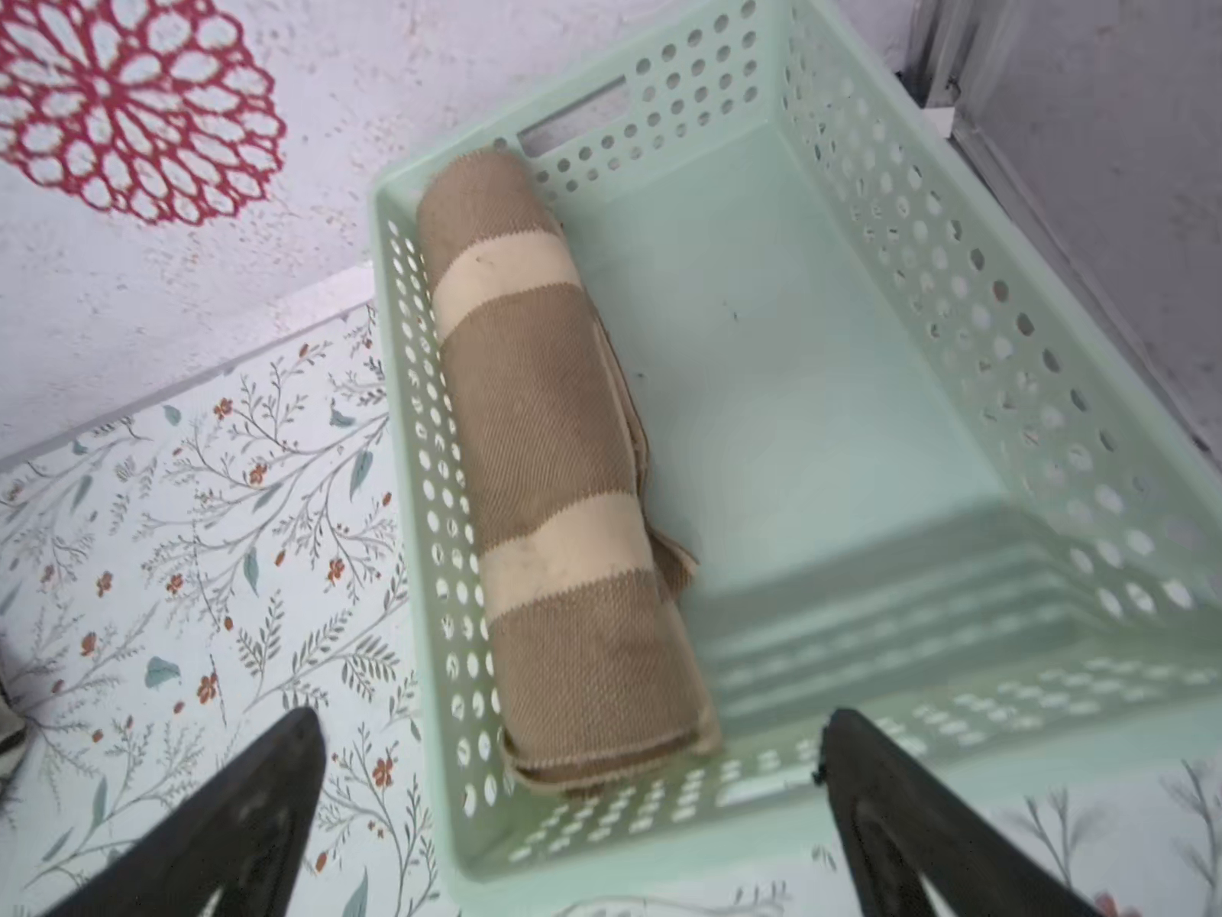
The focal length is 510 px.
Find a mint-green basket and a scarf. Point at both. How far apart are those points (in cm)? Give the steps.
Mint-green basket: at (998, 356), depth ~ 19.8 cm
Scarf: at (554, 493), depth ~ 22.0 cm
Difference across the image ~ 18.0 cm
Depth difference = 22.0 - 19.8 = 2.2 cm
Straight-line distance = sqrt(difference across the image**2 + depth difference**2) = sqrt(18.0**2 + 2.2**2) = 18.1 cm
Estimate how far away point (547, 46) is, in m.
0.301
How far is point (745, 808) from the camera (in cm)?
15.7
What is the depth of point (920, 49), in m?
0.323
